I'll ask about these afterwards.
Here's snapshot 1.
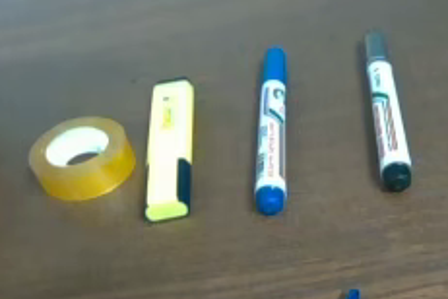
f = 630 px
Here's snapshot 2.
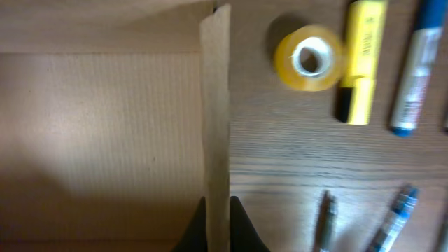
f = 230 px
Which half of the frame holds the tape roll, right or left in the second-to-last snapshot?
Left
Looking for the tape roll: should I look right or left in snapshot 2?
Right
